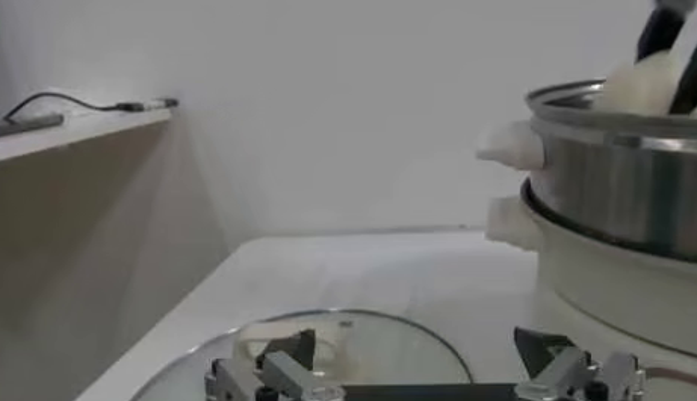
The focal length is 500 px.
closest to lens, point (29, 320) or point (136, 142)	Point (136, 142).
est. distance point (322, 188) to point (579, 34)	41.0 cm.
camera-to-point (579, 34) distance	61.8 cm.
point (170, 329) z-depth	54.4 cm.
